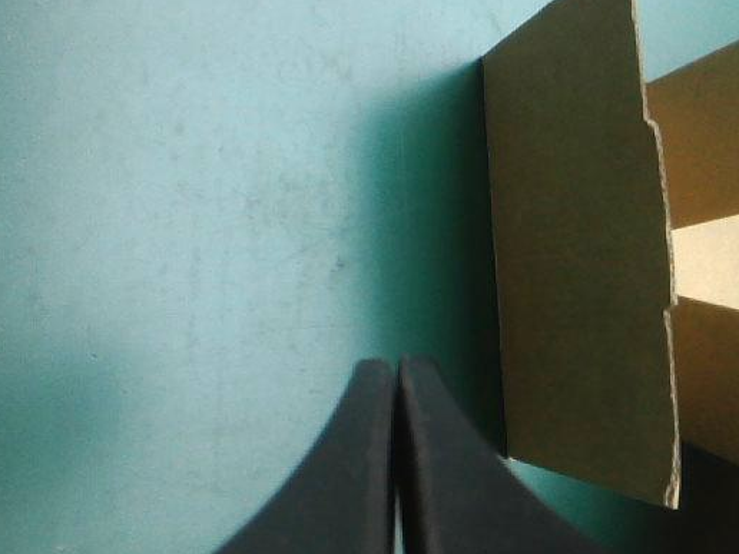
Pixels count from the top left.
Checking: how far is the point at (534,504) from my camera right now? A rough figure will do. Spell it out. Eight centimetres.
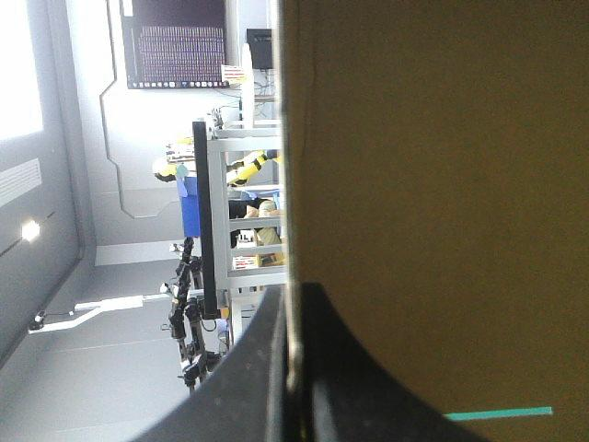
Checking: how far is the point at (426,256) from my camera right now? A rough figure will do. Spell it out. Fourteen centimetres.
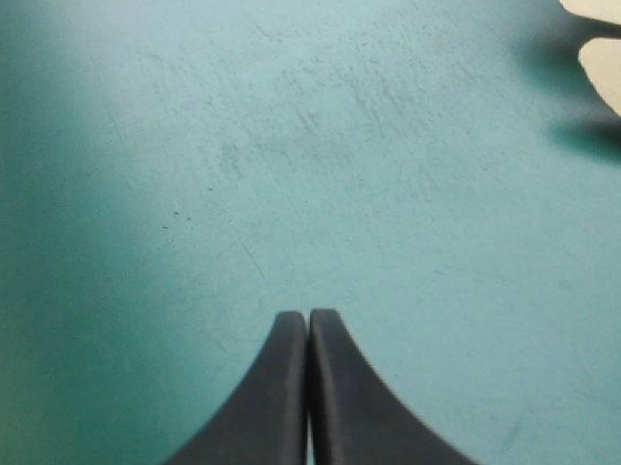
Checking: how far is the point at (88,131) from my camera right now? A rough figure will do. Spell it out. Forty-two centimetres.
